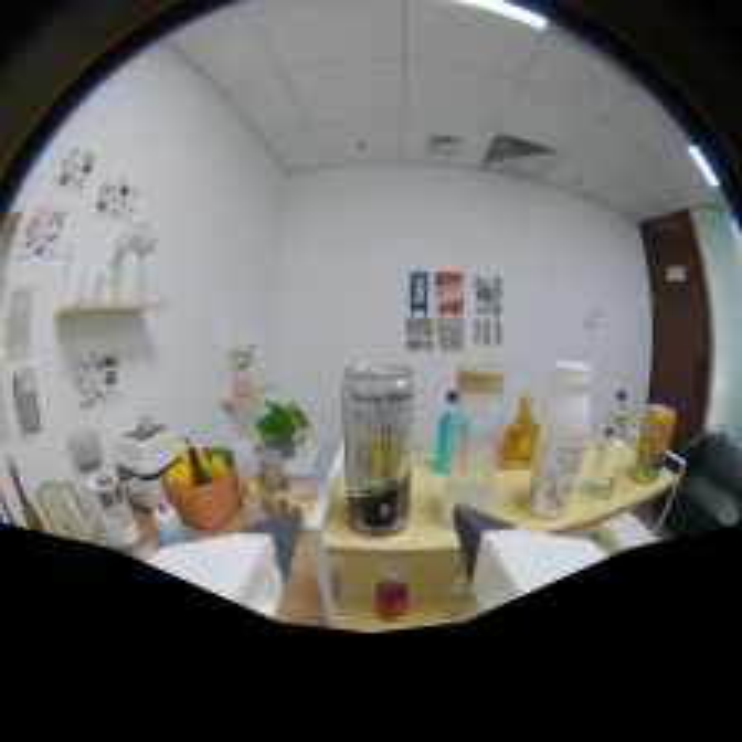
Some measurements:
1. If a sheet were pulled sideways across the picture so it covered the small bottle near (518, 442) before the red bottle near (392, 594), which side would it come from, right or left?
Right
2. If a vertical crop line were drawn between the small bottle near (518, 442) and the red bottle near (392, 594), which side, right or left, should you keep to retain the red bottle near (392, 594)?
Left
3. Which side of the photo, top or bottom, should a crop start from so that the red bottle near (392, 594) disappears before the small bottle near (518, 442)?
Bottom
